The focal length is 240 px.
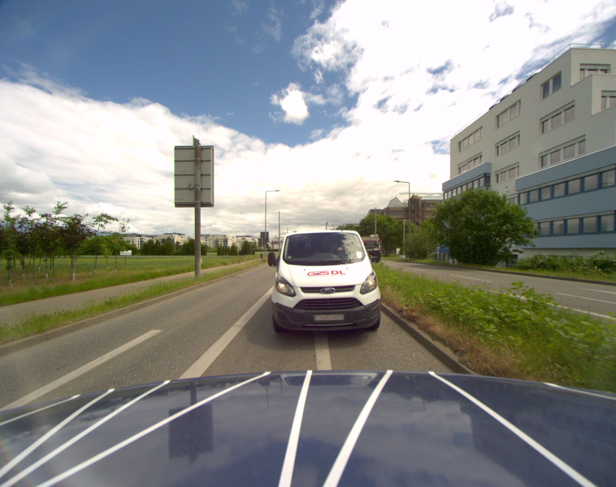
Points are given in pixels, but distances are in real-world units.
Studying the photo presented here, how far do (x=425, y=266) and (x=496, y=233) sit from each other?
5.85 meters

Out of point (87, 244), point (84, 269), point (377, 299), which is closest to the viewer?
point (377, 299)

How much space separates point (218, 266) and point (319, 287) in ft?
103

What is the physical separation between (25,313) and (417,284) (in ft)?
45.5

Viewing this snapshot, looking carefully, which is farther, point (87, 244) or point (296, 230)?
point (296, 230)

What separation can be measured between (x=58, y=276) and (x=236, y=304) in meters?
24.7

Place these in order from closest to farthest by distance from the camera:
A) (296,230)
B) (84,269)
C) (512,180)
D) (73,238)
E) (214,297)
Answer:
(214,297) → (73,238) → (84,269) → (512,180) → (296,230)

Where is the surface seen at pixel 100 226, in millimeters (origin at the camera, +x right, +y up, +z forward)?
(-17185, 1382, 19864)

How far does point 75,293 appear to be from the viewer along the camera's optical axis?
12439mm

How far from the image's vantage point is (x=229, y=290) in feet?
33.1

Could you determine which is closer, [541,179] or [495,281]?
[495,281]

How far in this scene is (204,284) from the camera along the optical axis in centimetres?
1086

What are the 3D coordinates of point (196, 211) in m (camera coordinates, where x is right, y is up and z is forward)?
(-6.12, 1.75, 13.13)

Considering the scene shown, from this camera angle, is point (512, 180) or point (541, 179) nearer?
point (541, 179)

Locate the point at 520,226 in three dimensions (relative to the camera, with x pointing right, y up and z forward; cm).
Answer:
(1385, 108, 1537)

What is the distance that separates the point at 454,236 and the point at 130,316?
2063 cm

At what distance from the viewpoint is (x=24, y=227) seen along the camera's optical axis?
57.0 ft

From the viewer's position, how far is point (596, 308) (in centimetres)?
616

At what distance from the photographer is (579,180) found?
21081 millimetres

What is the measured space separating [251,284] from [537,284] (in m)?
12.8

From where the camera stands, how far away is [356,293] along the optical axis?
364cm

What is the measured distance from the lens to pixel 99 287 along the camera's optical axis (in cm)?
1397

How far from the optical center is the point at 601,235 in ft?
63.2
